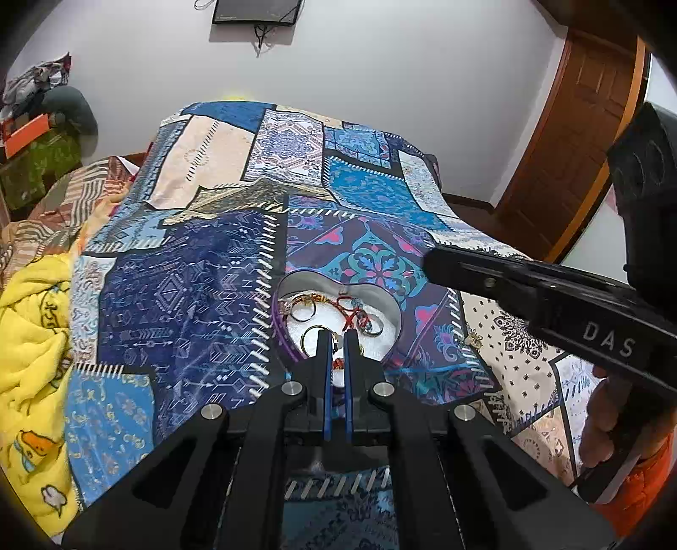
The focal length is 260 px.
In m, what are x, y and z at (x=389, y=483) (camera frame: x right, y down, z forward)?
(0.032, 0.136, 0.124)

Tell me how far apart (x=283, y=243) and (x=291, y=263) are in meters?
0.026

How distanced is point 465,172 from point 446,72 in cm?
82.9

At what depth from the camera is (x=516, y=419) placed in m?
0.184

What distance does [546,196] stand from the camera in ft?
4.754

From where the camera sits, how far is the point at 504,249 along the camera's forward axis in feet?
1.314

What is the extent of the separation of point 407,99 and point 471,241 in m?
1.315

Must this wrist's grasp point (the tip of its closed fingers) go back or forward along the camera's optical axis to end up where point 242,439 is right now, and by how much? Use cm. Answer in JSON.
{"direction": "back", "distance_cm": 7.1}

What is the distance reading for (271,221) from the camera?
0.905 feet

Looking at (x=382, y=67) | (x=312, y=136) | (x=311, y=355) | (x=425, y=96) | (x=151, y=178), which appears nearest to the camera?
(x=311, y=355)

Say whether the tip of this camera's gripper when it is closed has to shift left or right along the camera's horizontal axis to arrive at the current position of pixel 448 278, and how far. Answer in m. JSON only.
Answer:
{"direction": "right", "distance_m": 0.051}

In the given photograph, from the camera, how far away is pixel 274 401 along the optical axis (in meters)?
0.072

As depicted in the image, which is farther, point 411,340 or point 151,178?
point 151,178

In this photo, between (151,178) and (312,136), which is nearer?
(151,178)

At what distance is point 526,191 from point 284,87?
1899 millimetres

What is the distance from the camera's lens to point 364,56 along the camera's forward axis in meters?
1.016

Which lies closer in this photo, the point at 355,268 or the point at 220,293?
the point at 220,293

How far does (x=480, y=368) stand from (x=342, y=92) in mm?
1429

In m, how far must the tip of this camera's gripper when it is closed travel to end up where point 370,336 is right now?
0.066

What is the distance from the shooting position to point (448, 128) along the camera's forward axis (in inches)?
56.61

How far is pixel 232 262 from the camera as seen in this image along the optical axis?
0.733ft

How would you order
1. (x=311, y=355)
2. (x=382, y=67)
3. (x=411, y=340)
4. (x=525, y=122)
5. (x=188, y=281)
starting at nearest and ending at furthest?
1. (x=311, y=355)
2. (x=188, y=281)
3. (x=411, y=340)
4. (x=382, y=67)
5. (x=525, y=122)

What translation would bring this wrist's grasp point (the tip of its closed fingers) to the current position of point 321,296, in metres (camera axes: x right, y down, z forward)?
(-0.014, -0.016, 0.075)

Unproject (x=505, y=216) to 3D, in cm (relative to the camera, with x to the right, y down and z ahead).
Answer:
(142.9, -48.0, 187.2)

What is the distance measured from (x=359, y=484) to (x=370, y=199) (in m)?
0.487

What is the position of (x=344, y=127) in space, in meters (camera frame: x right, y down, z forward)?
(0.015, -0.430, 0.686)

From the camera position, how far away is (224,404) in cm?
14.6
